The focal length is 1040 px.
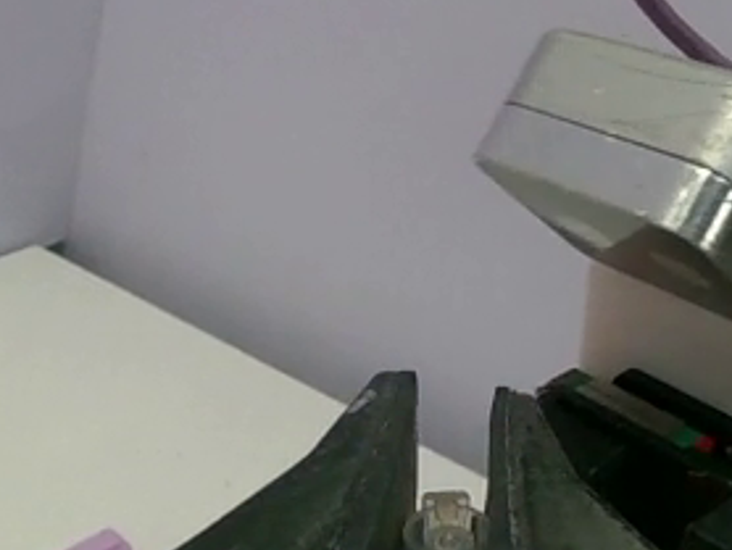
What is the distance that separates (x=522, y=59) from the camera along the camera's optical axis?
73.0 cm

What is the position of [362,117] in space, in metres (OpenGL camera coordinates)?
(-0.001, 0.121, -0.804)

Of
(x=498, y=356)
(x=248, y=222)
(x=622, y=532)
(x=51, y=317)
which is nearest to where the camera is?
(x=622, y=532)

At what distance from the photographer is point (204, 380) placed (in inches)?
29.12

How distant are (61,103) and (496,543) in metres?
0.85

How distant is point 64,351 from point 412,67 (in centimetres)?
31.6

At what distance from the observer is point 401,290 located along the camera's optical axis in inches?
32.87

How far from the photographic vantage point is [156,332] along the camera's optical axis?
0.77 m

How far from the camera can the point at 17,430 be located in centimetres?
64.5

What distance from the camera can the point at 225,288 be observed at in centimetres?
91.9

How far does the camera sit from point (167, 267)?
0.94 meters

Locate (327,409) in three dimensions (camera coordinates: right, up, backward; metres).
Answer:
(-0.025, -0.096, -0.747)

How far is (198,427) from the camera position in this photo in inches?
27.25

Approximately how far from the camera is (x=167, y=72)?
87.7 centimetres

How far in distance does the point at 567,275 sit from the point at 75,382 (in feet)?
1.15

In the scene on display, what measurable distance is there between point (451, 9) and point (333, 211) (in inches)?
7.59

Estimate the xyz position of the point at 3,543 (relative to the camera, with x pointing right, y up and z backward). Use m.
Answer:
(-0.188, -0.142, -0.565)

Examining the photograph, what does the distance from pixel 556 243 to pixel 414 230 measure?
117 millimetres

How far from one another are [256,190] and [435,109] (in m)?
0.18

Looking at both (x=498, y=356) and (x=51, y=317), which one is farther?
(x=498, y=356)

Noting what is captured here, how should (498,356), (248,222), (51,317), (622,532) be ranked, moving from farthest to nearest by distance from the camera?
(248,222) > (498,356) > (51,317) > (622,532)

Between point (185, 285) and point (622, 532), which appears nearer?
point (622, 532)
